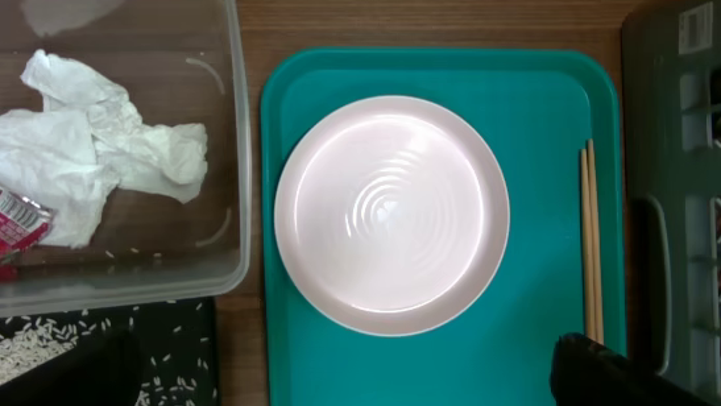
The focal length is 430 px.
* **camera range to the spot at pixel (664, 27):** 35.1 centimeters
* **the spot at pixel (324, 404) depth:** 34.6 centimeters
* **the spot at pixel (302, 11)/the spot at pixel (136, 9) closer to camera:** the spot at pixel (136, 9)
